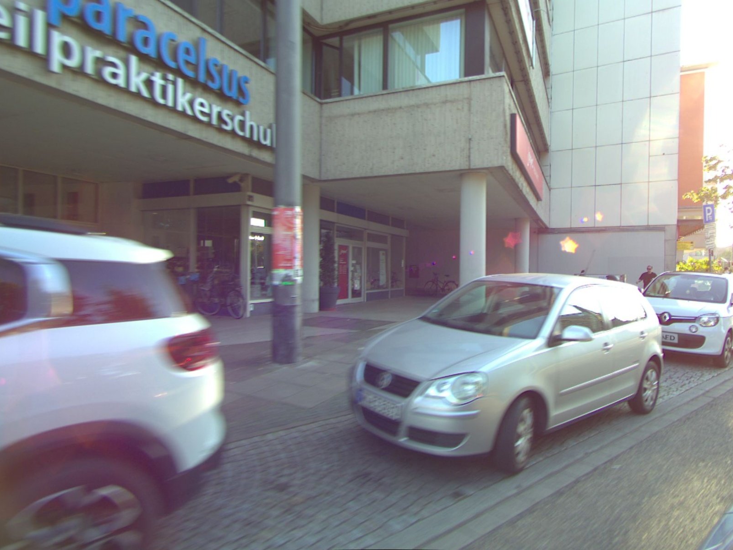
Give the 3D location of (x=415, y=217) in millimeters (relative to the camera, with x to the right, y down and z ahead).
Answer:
(2237, -2523, 20525)

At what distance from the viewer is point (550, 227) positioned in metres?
23.4

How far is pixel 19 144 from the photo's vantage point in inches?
360

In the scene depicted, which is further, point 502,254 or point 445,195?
point 502,254

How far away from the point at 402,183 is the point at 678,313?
7.18m

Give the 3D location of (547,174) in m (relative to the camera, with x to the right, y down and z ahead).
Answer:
(8.19, -4.38, 20.12)

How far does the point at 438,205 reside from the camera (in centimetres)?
1647

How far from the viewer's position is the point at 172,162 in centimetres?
1038

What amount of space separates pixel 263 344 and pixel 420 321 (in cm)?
387

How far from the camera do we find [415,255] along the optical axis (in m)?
27.3

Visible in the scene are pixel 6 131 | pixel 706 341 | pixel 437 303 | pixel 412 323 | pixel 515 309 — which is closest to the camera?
pixel 412 323

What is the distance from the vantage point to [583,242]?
76.1 feet

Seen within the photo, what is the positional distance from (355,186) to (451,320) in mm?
9158

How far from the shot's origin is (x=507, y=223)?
22.7 meters

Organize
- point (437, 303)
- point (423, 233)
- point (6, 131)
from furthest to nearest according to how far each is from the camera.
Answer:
point (423, 233)
point (6, 131)
point (437, 303)

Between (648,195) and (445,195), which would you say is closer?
(445,195)

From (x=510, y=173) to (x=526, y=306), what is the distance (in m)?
6.19

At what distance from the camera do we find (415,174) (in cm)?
1132

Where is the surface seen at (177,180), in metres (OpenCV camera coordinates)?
(-5.05, -2.44, 12.45)

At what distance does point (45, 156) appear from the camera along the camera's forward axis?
1014 cm

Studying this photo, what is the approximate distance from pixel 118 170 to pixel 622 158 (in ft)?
70.1

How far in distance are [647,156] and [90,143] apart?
22376 millimetres

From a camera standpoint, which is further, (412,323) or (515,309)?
(515,309)
